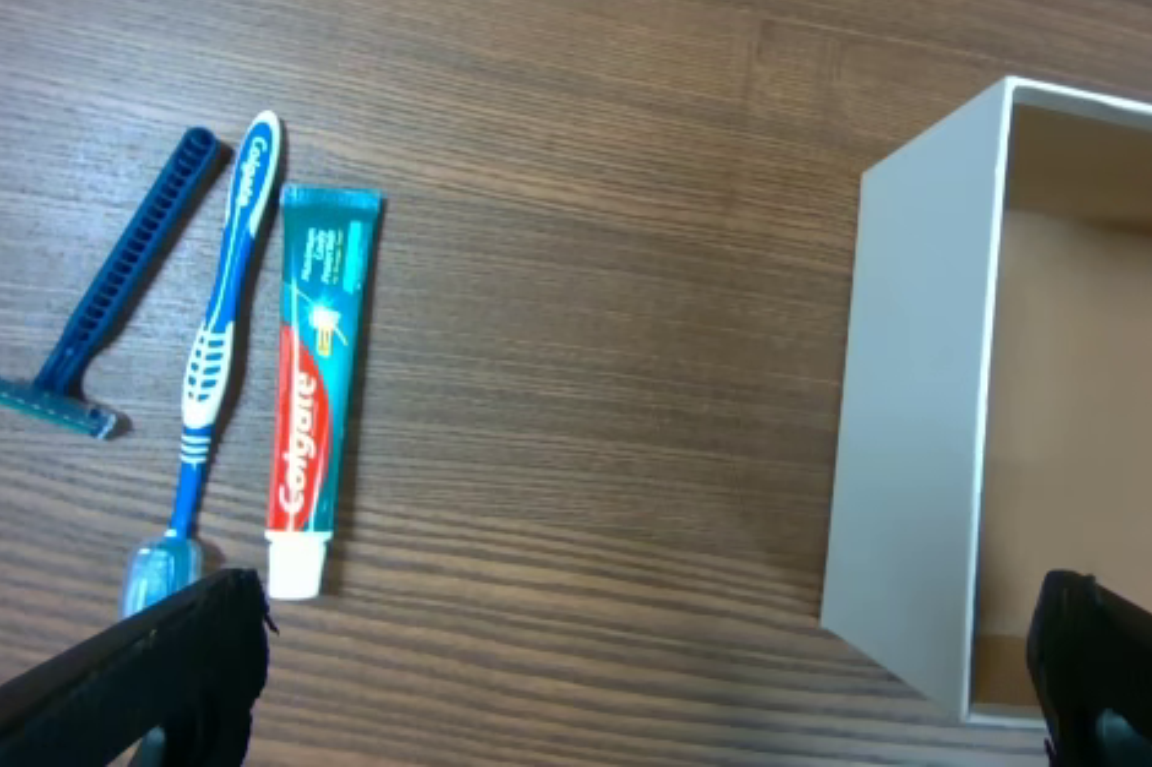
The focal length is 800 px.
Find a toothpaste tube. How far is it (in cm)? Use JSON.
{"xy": [327, 214], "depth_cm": 28.7}
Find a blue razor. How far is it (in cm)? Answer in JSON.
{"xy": [45, 398], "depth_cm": 25.7}
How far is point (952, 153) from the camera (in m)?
0.26
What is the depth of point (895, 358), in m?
0.28
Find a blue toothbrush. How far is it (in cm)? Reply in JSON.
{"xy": [165, 562], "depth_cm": 26.1}
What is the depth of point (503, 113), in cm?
31.0
